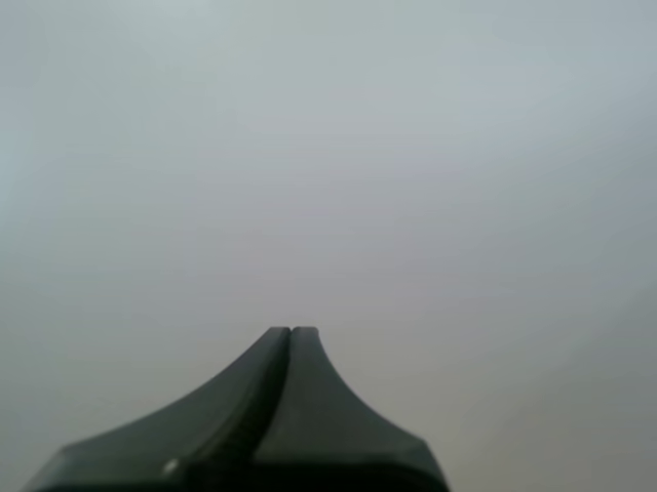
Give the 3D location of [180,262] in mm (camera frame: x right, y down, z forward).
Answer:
(-188, 22, 482)

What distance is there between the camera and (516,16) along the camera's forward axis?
46.2 centimetres

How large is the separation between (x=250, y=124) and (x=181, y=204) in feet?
0.42

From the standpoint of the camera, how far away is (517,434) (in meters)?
0.45

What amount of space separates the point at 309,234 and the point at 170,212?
17.3 cm

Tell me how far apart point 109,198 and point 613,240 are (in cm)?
60.0

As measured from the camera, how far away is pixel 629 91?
447 millimetres

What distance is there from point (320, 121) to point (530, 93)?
0.24m

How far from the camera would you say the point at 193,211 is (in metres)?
0.48

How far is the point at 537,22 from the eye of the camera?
461 mm

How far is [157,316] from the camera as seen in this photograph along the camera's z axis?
0.48 metres

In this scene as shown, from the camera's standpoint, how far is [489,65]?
1.514 feet

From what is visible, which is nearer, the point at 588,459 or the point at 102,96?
the point at 588,459

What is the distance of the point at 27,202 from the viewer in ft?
1.66

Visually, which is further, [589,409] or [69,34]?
[69,34]

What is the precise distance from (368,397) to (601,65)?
465 mm

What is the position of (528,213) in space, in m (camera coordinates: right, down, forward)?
(0.218, -0.035, 0.451)

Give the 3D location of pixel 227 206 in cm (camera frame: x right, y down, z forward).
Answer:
(-13.0, -4.6, 47.9)

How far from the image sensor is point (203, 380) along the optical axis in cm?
47.5

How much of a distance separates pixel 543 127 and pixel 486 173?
8.4 centimetres
